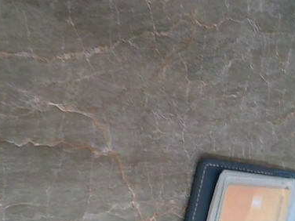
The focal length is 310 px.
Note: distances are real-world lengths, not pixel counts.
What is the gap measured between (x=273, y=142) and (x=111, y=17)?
138 mm

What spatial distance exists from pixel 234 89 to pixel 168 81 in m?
0.047

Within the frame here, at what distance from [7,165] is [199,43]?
0.126 m

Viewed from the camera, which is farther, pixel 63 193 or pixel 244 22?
pixel 244 22

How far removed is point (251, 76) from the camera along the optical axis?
0.206 meters

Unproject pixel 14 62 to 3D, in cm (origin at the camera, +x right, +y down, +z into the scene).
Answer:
(-6.3, -2.3, 14.3)

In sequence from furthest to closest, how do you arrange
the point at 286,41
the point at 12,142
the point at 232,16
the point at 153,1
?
the point at 286,41
the point at 232,16
the point at 153,1
the point at 12,142

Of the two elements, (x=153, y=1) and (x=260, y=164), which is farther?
(x=260, y=164)

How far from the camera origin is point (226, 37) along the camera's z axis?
195 millimetres

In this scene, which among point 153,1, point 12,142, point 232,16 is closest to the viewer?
point 12,142

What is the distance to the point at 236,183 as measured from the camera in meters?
0.198

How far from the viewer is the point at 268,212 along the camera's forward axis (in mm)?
211

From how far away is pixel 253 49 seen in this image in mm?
205

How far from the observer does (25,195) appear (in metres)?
0.149

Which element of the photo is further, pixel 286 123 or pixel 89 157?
pixel 286 123

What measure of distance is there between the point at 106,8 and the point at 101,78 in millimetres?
35

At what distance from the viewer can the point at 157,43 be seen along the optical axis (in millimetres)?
175

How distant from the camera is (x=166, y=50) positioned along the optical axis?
178 millimetres

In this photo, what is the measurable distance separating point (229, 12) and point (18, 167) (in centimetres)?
14.9

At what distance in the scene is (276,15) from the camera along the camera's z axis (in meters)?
0.211

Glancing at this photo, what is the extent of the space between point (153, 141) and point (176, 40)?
0.058 meters

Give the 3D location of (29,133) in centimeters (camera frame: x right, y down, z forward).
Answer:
(-5.9, 1.1, 14.8)

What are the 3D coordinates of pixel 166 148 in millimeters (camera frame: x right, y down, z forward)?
(11, 23, 183)
